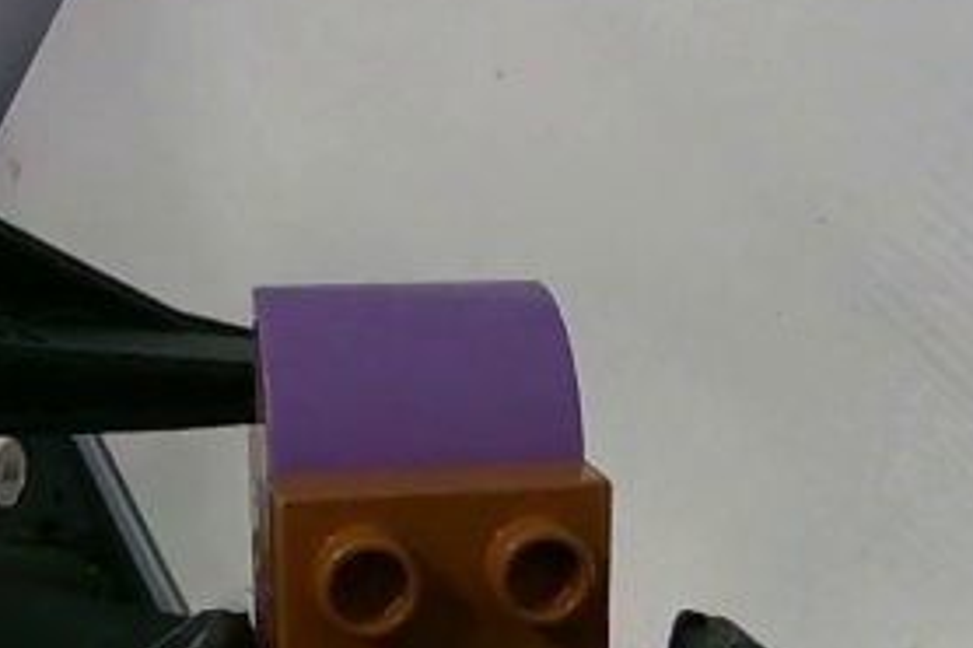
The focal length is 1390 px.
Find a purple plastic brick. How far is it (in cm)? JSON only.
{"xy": [418, 373], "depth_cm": 13.7}
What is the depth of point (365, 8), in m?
0.494
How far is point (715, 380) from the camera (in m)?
0.376
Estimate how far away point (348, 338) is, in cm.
13.9
